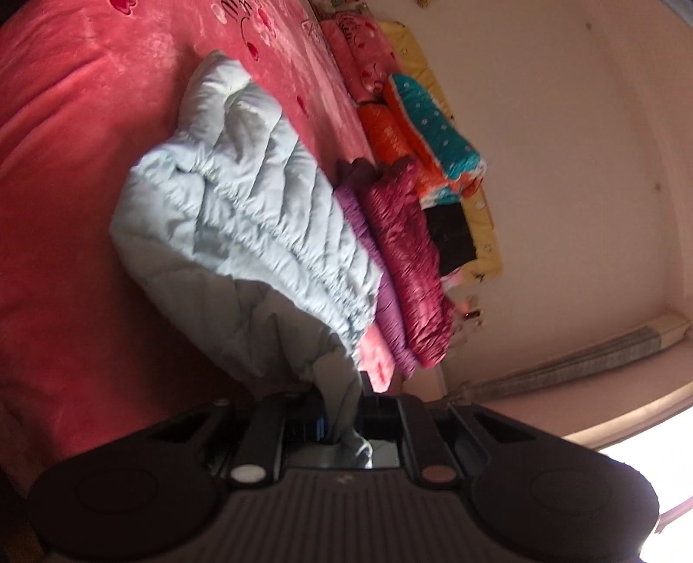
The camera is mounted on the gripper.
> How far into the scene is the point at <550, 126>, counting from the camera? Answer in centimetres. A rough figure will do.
158 cm
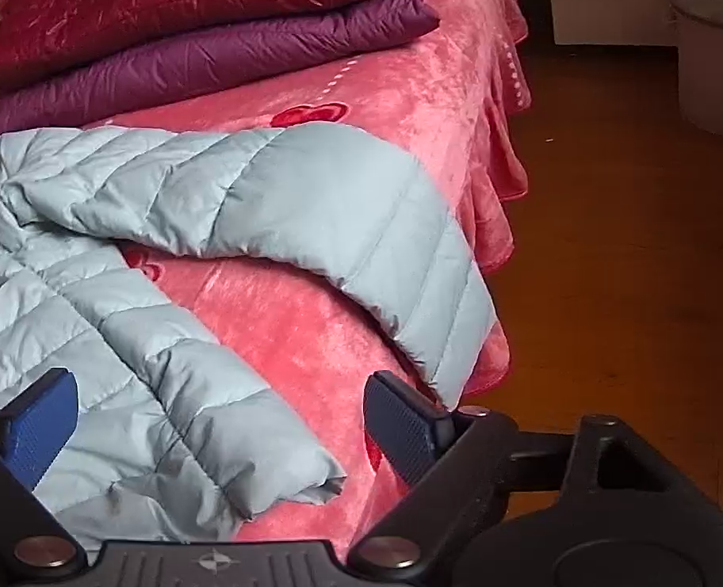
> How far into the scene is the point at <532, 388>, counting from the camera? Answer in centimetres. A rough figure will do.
80 cm
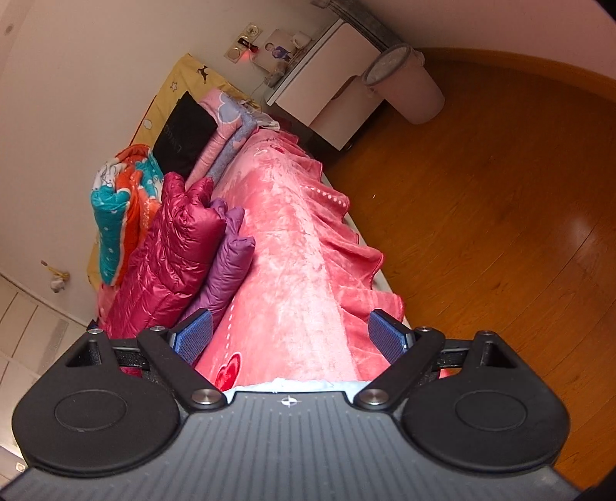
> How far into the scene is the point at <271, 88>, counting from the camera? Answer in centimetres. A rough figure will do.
132 cm
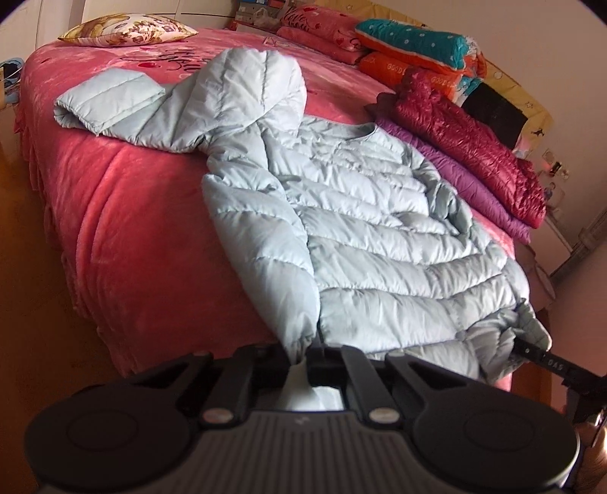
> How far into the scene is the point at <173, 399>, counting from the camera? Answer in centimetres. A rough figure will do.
6 cm
